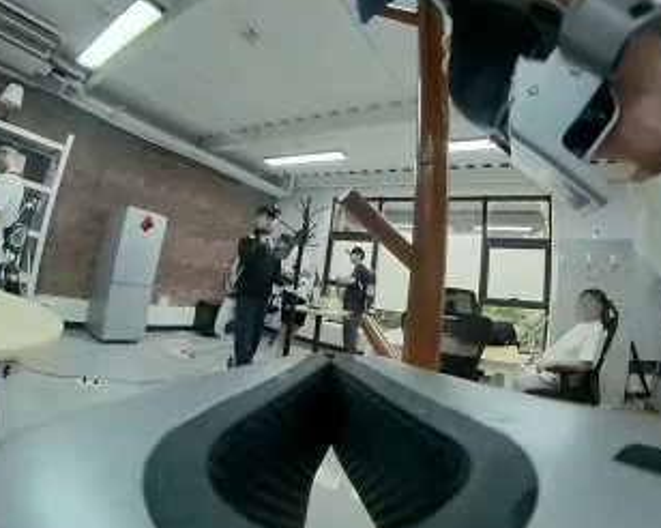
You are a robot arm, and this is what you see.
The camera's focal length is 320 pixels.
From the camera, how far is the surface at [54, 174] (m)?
About 2.262 m.
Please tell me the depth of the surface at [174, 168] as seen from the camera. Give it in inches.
151.5 in.
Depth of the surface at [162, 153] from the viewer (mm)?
Estimated at 3659 mm.
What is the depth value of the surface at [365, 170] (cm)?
It's 444.7 cm away.
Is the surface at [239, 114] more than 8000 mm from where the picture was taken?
no
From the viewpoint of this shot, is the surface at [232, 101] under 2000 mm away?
no
